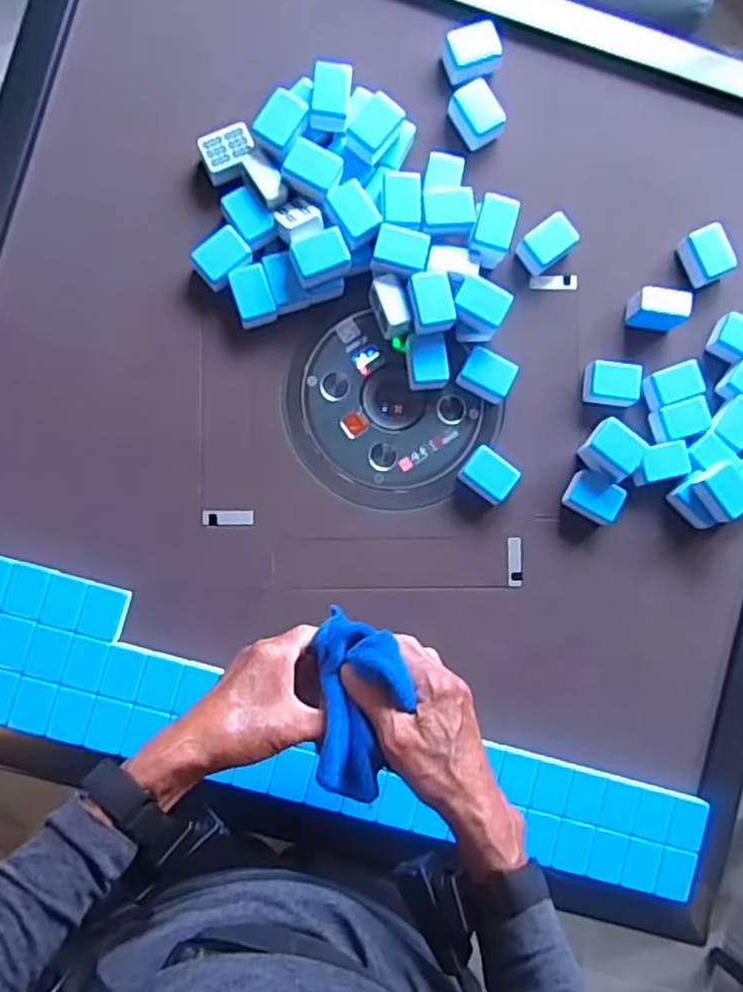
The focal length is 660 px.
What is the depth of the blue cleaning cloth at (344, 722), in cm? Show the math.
Edges: (358, 622), (367, 805)
Physical size ≈ 13.2 cm
Size in the image = √((367 - 358)² + (805 - 622)²) = 183 px
Depth = focal length · physical size / size in the image = 660 · 13.2 / 183 = 47.6 cm
